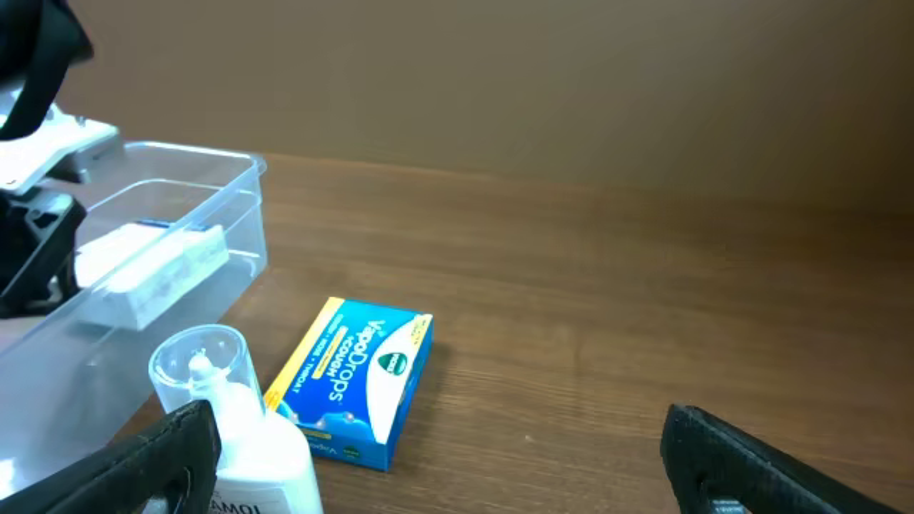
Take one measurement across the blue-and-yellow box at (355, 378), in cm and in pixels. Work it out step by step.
Physical span ≈ 8.1 cm
Edges: (292, 357), (412, 398)
Apparent span = √((412 - 292)² + (398 - 357)²) = 127 px
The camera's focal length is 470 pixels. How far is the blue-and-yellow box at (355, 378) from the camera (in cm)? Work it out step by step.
Distance from the camera = focal length × physical span / apparent span = 470 × 8.1 / 127 = 30.0 cm
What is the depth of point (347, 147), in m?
0.63
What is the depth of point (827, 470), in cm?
28.5
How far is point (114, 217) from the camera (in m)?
0.38
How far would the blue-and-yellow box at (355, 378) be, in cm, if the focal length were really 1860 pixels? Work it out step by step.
Distance from the camera = focal length × physical span / apparent span = 1860 × 8.1 / 127 = 118.6 cm
